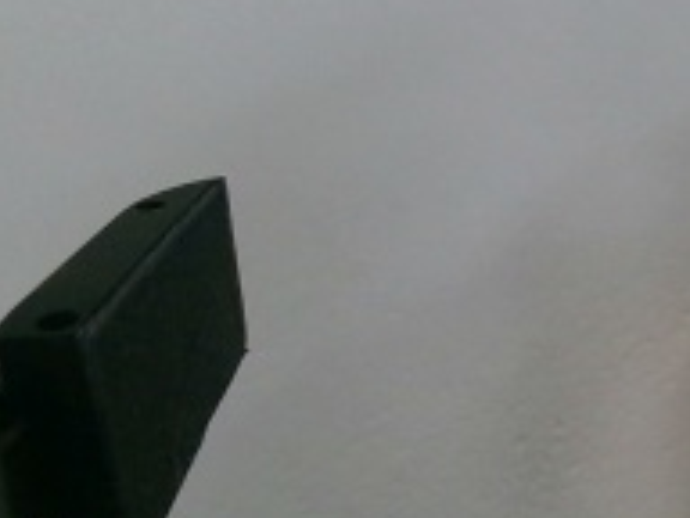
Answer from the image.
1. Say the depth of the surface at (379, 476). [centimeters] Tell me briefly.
Relative to the camera, the surface at (379, 476) sits at a depth of 17.0cm.
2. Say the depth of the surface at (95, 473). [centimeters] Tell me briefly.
Relative to the camera, the surface at (95, 473) sits at a depth of 7.8cm.
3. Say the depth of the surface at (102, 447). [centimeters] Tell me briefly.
Relative to the camera, the surface at (102, 447) sits at a depth of 7.7cm.
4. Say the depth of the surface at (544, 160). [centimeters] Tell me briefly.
Relative to the camera, the surface at (544, 160) sits at a depth of 19.8cm.
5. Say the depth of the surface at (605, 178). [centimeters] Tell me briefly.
Relative to the camera, the surface at (605, 178) sits at a depth of 19.3cm.
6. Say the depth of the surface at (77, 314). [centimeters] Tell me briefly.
Relative to the camera, the surface at (77, 314) sits at a depth of 7.7cm.
